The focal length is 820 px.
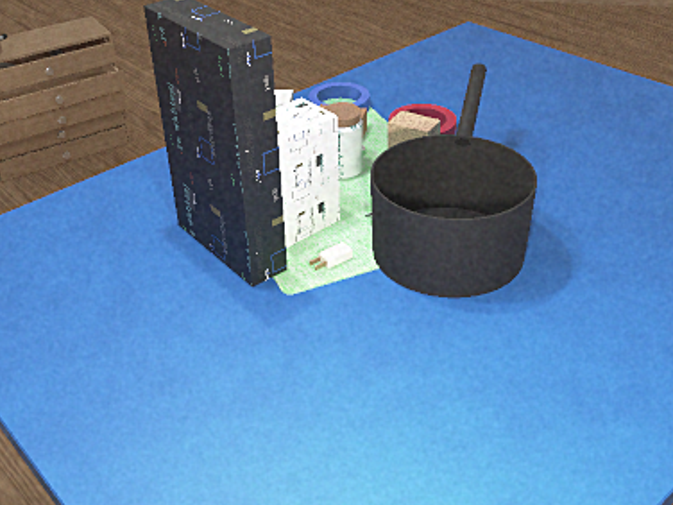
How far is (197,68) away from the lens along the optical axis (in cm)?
90.2

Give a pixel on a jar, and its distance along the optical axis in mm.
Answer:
(349, 138), 1176 mm

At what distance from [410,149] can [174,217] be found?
0.345m

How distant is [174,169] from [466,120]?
393 millimetres

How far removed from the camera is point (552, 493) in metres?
0.776

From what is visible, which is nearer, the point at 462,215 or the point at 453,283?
the point at 453,283

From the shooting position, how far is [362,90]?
1408 mm

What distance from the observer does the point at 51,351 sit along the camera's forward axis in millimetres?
938

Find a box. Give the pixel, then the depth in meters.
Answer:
[221, 133], 0.921 meters

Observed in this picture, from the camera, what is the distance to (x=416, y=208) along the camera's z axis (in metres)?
1.142

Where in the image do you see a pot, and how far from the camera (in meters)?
(451, 192), 1.133 meters

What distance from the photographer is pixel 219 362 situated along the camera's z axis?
0.920 metres

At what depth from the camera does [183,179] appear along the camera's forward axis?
1.057m

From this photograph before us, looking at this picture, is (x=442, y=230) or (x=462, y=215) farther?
(x=462, y=215)

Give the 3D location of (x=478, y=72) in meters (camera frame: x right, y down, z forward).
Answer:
(0.203, -0.257, 1.177)

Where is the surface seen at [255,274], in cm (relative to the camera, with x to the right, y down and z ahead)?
(-10.1, 2.7, 101.3)

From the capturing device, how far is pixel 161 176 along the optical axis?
1.246 meters

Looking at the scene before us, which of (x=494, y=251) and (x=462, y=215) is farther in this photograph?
(x=462, y=215)

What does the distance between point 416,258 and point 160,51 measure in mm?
390

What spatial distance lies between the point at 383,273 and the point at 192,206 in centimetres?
26.4
